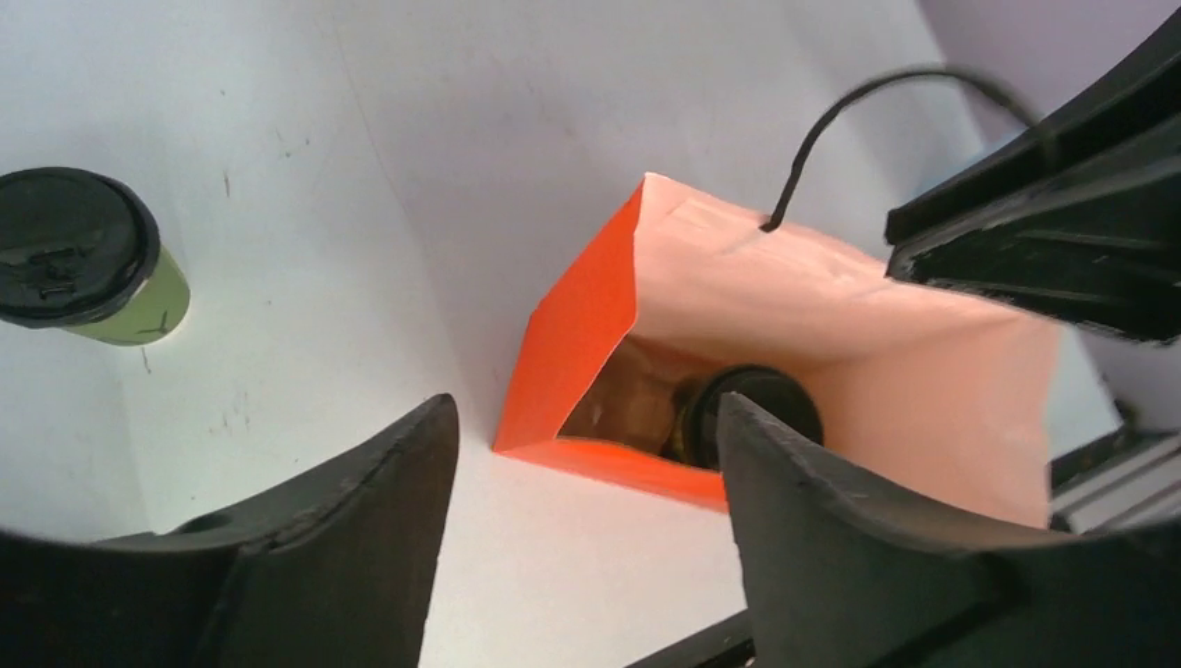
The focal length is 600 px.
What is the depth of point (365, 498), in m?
0.09
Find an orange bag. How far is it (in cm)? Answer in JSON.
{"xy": [921, 362], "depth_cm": 33.3}
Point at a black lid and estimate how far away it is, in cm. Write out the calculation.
Pixel: (80, 237)
Opposite edges: (79, 170), (79, 323)
Span in the image = 323 - 170 = 153 px
True span ≈ 8.4 cm
Depth = focal length * true span / span in the image = 600 * 8.4 / 153 = 32.9 cm
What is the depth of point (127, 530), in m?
0.38
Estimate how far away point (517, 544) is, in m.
0.44
